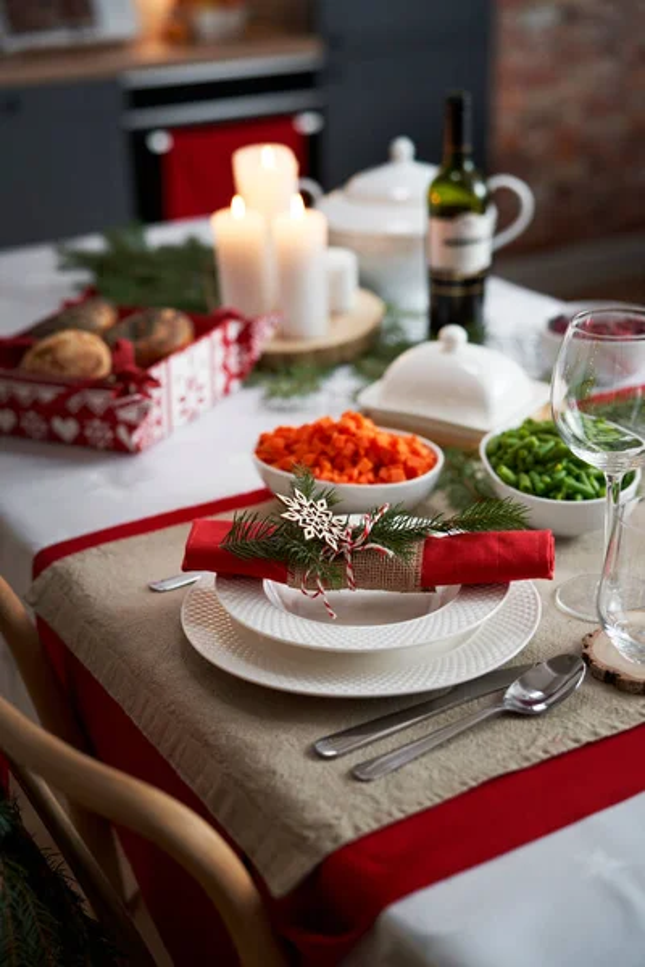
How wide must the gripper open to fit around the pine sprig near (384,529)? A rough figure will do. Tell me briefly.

8 centimeters

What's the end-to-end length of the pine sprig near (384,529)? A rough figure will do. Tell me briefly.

Roughly 24 centimeters at its longest.

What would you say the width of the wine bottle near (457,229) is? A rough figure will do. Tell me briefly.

Roughly 7 centimeters.

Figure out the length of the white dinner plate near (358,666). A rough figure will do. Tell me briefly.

25 centimeters end to end.

